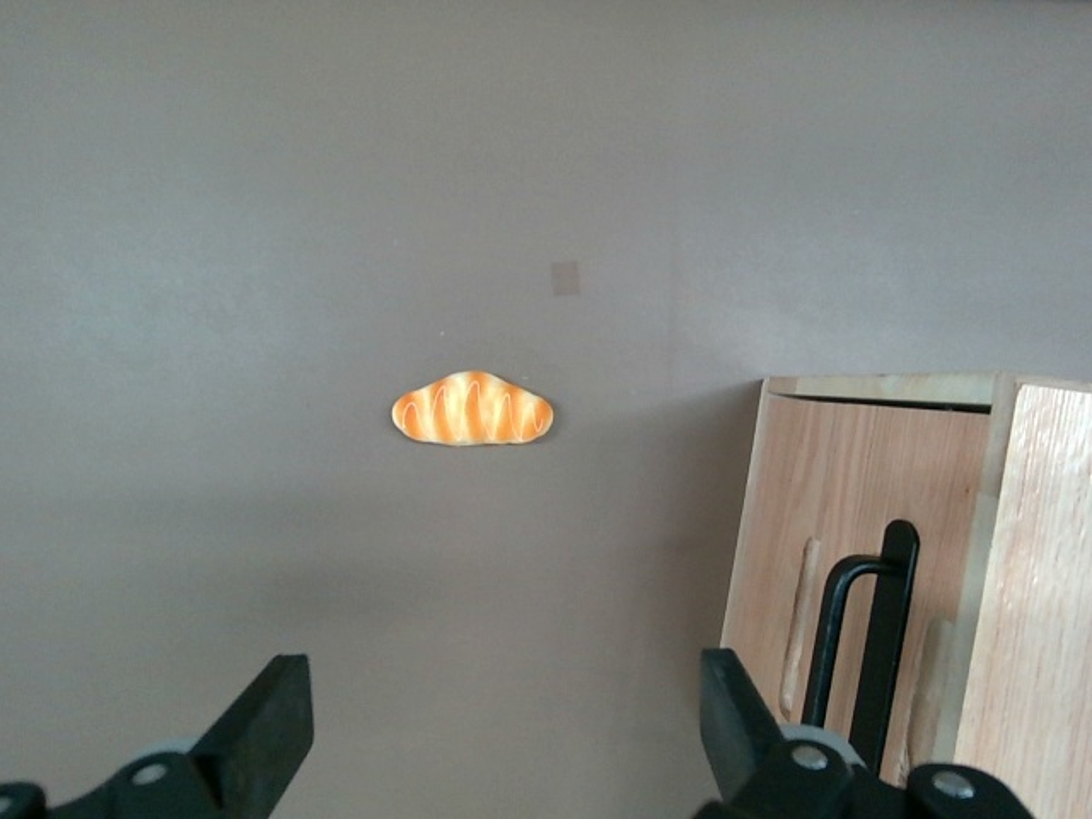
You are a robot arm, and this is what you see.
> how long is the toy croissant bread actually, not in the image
132 millimetres or so.
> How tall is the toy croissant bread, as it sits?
It stands 37 millimetres high.
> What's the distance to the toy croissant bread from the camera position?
547 millimetres.
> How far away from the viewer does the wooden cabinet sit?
The wooden cabinet sits about 267 millimetres away.
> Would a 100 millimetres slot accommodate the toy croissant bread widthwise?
yes
